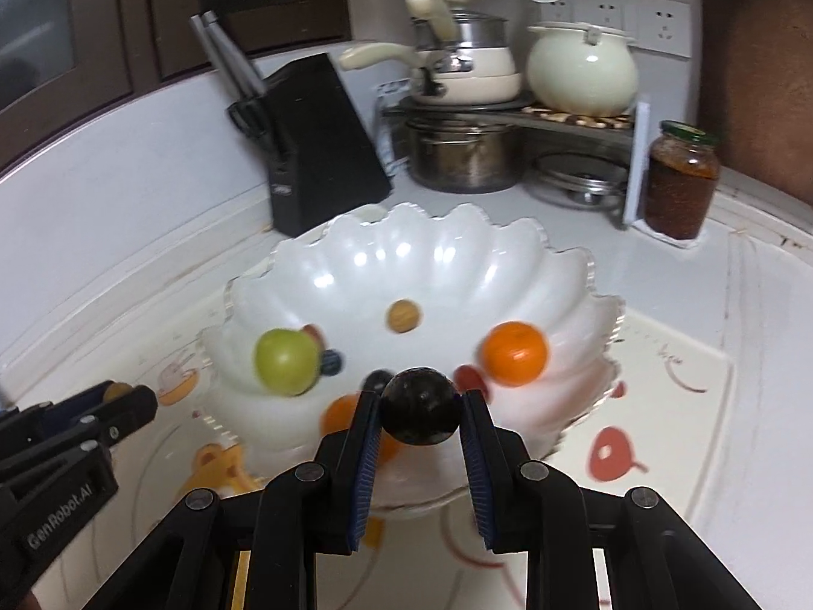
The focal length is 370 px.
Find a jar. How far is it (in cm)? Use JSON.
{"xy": [680, 178], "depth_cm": 35.5}
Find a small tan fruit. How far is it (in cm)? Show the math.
Location: (404, 315)
Edge pixels: (386, 324), (420, 308)
Size in pixels = sqrt((420 - 386)^2 + (324 - 308)^2) = 38 px
Actual size ≈ 3.0 cm
Distance = focal length * actual size / size in pixels = 370 * 3.0 / 38 = 29.2 cm
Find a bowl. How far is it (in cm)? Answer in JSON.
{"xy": [414, 250], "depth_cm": 34.9}
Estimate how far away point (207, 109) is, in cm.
38.8
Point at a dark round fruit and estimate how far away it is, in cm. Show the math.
Location: (422, 406)
Edge pixels: (420, 368), (420, 446)
Size in pixels = 446 - 368 = 78 px
Actual size ≈ 2.6 cm
Distance = focal length * actual size / size in pixels = 370 * 2.6 / 78 = 12.3 cm
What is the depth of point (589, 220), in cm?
46.5
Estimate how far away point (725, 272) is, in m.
0.349
